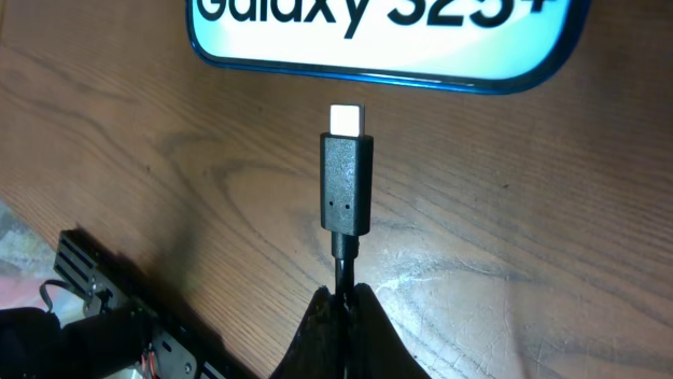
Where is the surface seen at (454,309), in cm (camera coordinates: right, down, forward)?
(8.5, 8.6, 25.0)

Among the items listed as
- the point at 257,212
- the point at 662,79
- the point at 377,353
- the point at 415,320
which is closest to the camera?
the point at 377,353

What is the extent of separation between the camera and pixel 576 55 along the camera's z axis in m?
0.213

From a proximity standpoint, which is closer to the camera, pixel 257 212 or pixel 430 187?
pixel 430 187

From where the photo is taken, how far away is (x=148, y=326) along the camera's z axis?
370 mm

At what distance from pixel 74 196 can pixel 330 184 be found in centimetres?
55.7

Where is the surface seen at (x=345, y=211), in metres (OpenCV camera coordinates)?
(0.002, 0.005, 0.084)

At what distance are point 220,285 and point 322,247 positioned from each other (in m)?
0.133

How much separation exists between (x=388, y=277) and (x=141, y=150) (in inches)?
13.16

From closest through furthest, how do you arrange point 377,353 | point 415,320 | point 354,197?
point 377,353 → point 354,197 → point 415,320

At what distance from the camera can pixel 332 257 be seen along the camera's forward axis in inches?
11.73

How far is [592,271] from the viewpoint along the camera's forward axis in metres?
0.211

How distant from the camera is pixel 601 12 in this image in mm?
207

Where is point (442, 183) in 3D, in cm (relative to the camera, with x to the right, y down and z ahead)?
(7.6, -0.4, 25.3)

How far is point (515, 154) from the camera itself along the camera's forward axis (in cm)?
23.0

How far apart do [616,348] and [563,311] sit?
31 millimetres

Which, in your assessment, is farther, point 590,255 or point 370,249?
point 370,249

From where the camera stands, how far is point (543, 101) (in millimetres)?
221

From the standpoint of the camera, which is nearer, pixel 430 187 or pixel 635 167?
pixel 635 167

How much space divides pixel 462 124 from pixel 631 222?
0.372ft

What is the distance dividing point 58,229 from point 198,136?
0.333 metres

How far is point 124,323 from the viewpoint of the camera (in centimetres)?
36.0

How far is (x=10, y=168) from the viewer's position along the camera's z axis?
597 millimetres
